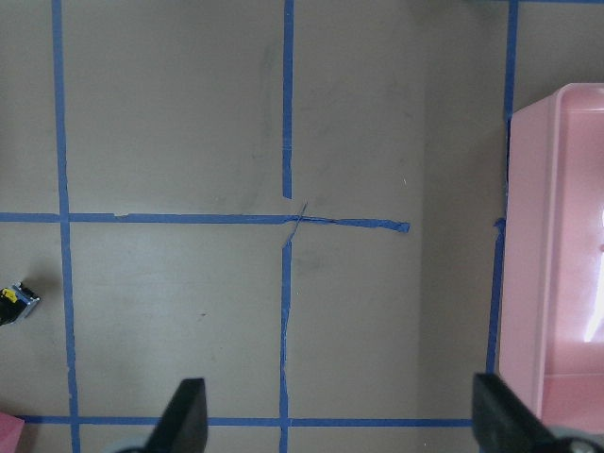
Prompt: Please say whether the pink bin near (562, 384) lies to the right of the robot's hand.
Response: yep

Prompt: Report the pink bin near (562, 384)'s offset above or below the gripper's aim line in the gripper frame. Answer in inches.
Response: down by 5.9in

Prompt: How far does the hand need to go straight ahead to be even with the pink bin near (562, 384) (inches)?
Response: 12.5in

